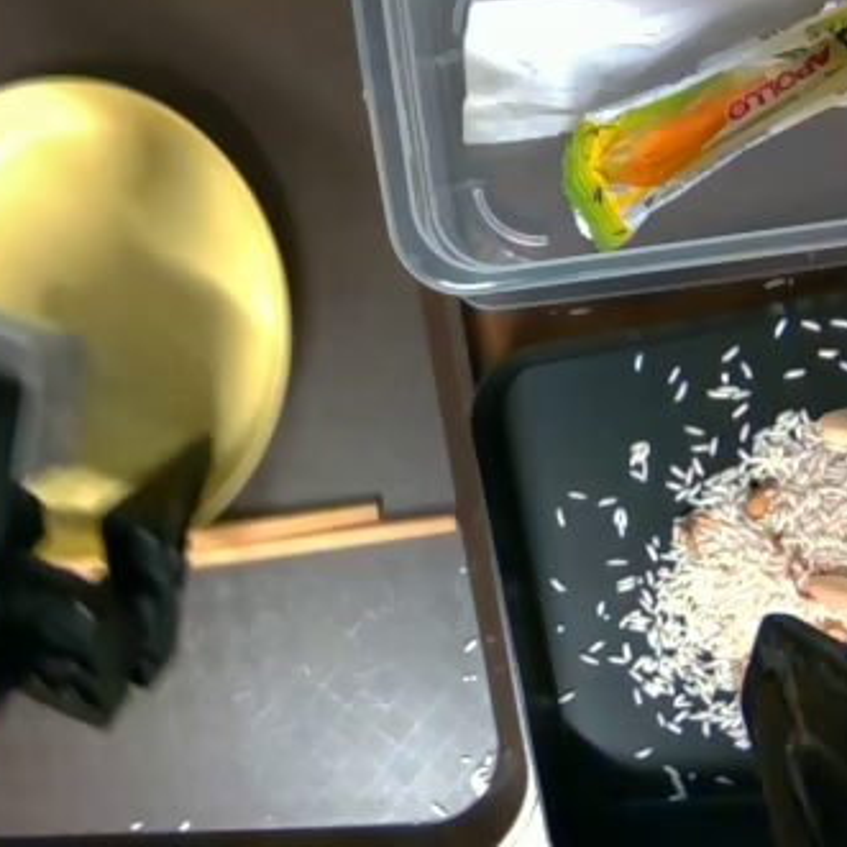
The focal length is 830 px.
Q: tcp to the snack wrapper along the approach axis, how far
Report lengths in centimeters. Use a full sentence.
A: For the fingertips to be even with the snack wrapper, the arm must advance 19.4 cm.
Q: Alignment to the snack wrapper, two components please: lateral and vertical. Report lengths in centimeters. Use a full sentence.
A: To point right at the snack wrapper, I need to shift 10.1 cm right and 3.3 cm up.
